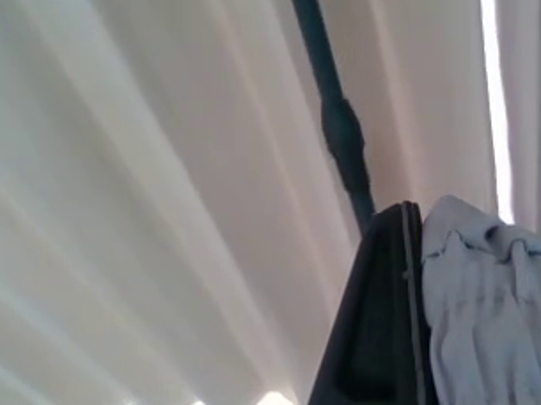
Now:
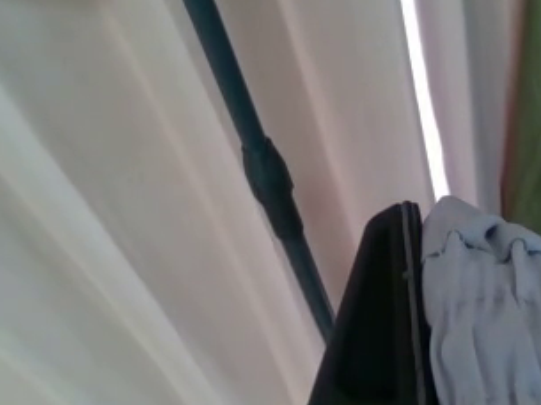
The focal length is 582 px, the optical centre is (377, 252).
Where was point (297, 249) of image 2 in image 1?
[362, 201]
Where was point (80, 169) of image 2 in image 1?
[171, 119]
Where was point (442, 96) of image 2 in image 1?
[511, 71]
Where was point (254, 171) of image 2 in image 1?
[331, 127]
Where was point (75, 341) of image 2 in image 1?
[152, 279]
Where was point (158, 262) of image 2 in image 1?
[232, 211]
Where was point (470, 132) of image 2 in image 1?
[536, 107]
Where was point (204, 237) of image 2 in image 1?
[275, 191]
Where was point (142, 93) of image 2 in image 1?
[231, 51]
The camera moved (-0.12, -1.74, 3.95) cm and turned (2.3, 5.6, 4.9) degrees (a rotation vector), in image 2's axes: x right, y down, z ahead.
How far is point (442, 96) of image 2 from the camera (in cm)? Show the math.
Same point in image 1: (511, 71)
Lens distortion: small
With the camera's turn undone = (511, 71) rotated by (-2.3, -5.6, -4.9) degrees = (437, 91)
Parallax in x = 437 − 442 = -5 px, too small to triangulate
Estimated depth ≈ 62.5 cm
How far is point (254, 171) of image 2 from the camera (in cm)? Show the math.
Same point in image 1: (331, 127)
Lens distortion: small
With the camera's turn undone = (331, 127) rotated by (-2.3, -5.6, -4.9) degrees = (264, 157)
Parallax in y = 157 − 171 = -14 px
Pixels from centre = 157 − 252 = -95 px
Depth = (focal length × move down − pixels from centre × move ahead) ÷ parallax = (582 × (-1.74) − (-95) × 3.95) ÷ (-14) = (-1012.68 − (-375.25)) ÷ (-14) = -637.43 ÷ (-14) = 45.5 cm
